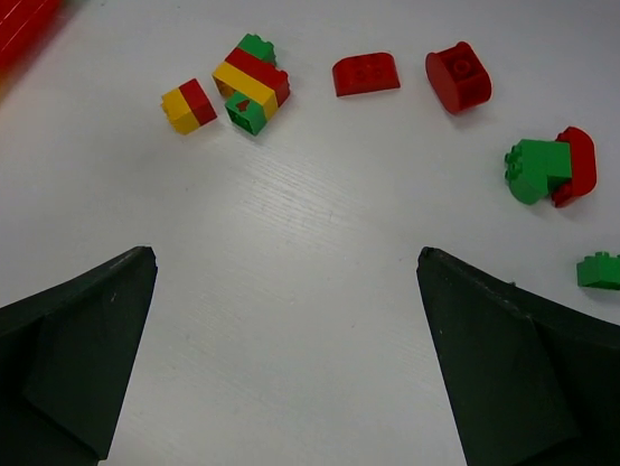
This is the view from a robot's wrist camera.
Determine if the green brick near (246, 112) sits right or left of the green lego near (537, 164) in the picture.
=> left
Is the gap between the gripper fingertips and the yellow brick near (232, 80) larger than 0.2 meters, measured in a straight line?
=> yes
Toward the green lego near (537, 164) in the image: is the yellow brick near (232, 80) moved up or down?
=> down
